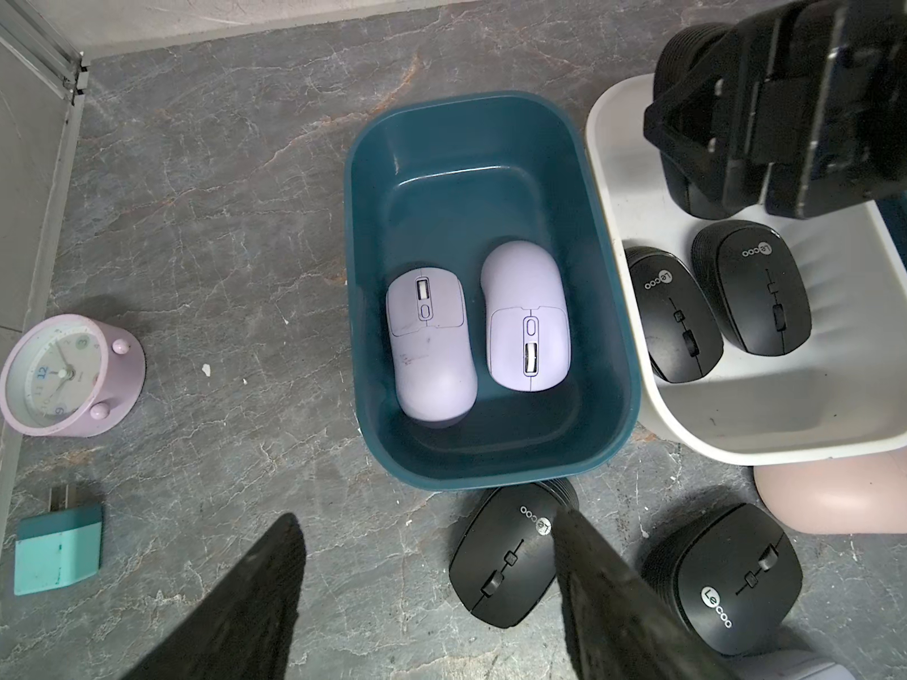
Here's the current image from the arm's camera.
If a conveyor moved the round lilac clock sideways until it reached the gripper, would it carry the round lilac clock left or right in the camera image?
right

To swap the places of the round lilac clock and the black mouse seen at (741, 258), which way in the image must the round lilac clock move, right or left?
right

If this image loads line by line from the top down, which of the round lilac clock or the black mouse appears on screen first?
the black mouse

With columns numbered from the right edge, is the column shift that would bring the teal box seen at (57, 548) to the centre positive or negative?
negative

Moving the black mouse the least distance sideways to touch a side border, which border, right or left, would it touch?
right

